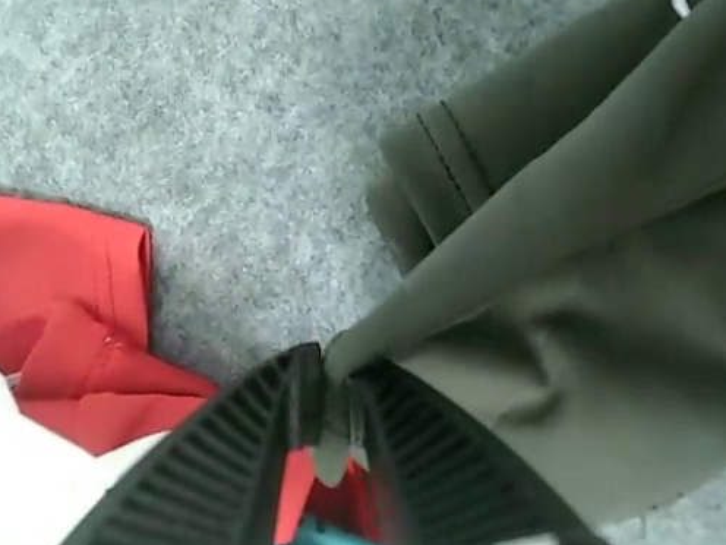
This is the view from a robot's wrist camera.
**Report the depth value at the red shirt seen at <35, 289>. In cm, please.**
19.6 cm

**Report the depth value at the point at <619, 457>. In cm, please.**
15.2 cm

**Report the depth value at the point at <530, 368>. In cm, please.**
15.3 cm

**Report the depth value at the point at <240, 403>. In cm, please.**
11.0 cm

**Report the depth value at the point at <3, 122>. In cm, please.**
19.4 cm

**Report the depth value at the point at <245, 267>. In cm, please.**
18.3 cm

